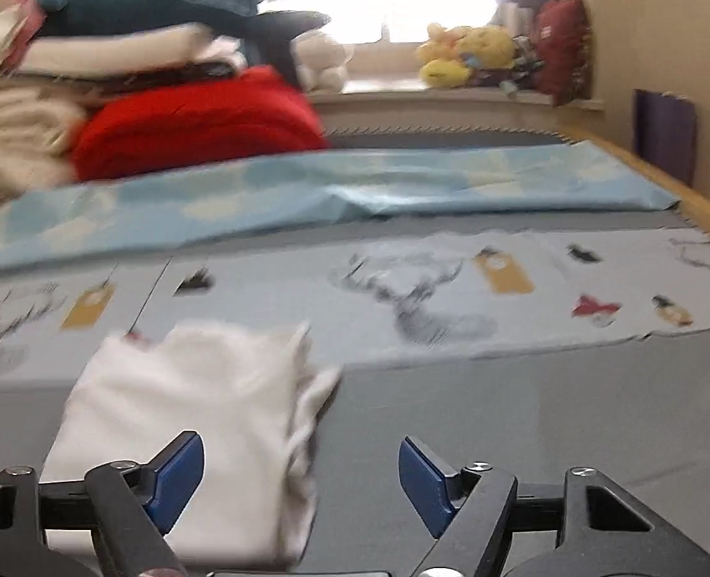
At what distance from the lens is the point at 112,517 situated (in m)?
0.066

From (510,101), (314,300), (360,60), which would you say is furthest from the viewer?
(360,60)

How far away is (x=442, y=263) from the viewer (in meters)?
0.709

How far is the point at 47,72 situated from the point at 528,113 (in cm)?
146.1

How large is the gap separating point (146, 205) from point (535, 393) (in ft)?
2.749

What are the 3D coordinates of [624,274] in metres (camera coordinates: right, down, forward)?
(0.429, -0.031, 0.666)

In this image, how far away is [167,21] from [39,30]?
37.5 cm

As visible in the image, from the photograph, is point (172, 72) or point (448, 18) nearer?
point (172, 72)

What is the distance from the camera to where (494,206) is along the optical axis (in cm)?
88.5

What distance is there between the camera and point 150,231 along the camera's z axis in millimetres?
843

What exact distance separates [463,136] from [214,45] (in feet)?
2.572

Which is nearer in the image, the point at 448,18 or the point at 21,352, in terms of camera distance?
the point at 21,352

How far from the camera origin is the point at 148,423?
1.230 feet

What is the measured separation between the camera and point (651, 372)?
470 millimetres

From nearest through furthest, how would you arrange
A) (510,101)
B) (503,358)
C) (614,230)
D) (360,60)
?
(503,358) → (614,230) → (510,101) → (360,60)

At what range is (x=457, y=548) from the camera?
0.064 meters

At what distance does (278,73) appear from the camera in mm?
1130

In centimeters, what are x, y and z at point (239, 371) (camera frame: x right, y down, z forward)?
(-10.7, 7.7, 42.7)

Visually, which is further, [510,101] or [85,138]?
[510,101]

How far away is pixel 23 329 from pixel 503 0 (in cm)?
205.7

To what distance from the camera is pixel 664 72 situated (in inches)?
49.08

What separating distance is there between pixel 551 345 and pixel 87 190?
97.8 cm

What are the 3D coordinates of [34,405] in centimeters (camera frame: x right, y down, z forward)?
(-37.5, 13.2, 45.3)
